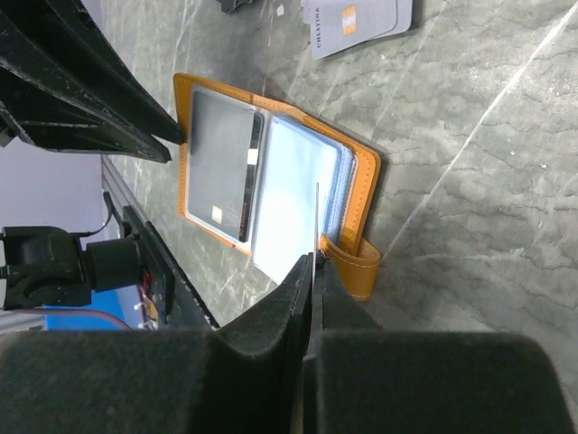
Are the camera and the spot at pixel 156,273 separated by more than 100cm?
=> no
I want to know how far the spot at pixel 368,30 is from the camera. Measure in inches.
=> 6.2in
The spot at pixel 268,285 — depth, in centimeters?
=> 26.9cm
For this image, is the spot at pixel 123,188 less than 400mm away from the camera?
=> no
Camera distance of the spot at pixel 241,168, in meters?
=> 0.237m
